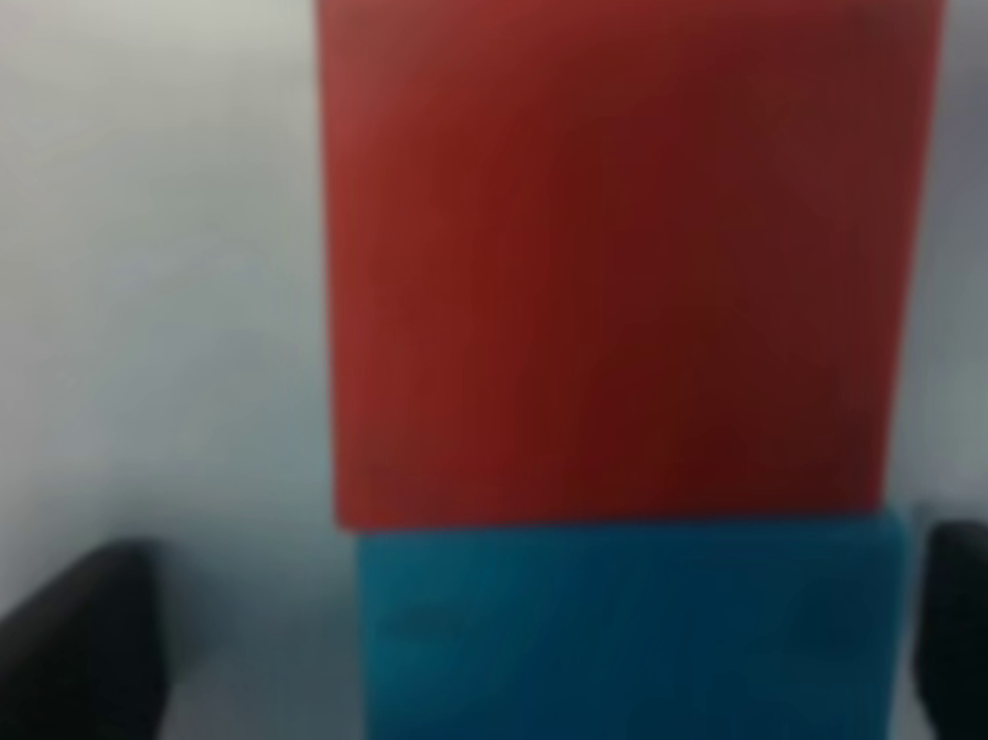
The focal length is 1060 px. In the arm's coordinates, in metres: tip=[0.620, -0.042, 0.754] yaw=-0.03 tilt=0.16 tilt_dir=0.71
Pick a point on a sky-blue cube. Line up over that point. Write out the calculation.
Sky-blue cube: pixel (631, 634)
Spot straight below the gripper: (526, 595)
Offset right in the picture: about 0.010 m
Offset up in the picture: about 0.000 m
Picture right, in the arm's axes = (cos(yaw), sin(yaw)) = (cos(-0.03), sin(-0.03)) = (1.000, -0.030)
Picture up, in the arm's axes = (-sin(yaw), cos(yaw)) = (0.030, 1.000)
Move = offset right * picture right + offset up * picture up = 0.010 * (1.000, -0.030) + 0.000 * (0.030, 1.000) = (0.010, 0.000) m
New position = tip + move = (0.620, -0.042) + (0.010, 0.000) = (0.630, -0.042) m
Length of the move = sqrt(0.010^2 + 0.000^2) = 0.010 m
Lined up before the move (within 0.02 m)? 0.010 < 0.02, so yes
